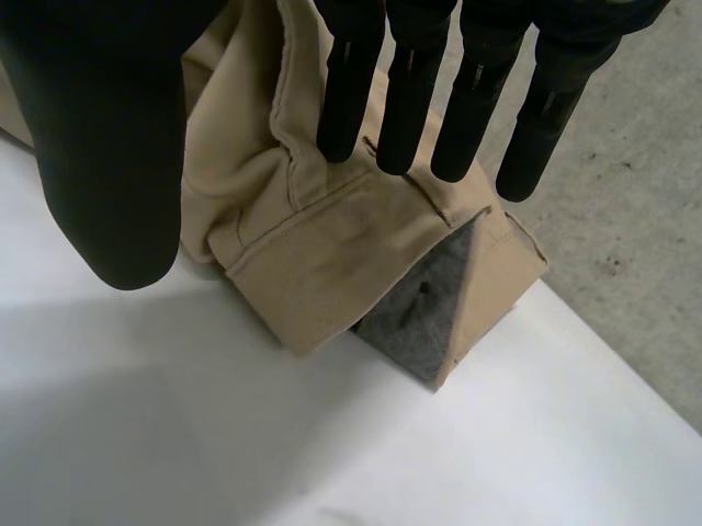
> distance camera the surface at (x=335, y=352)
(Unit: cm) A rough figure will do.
23 cm
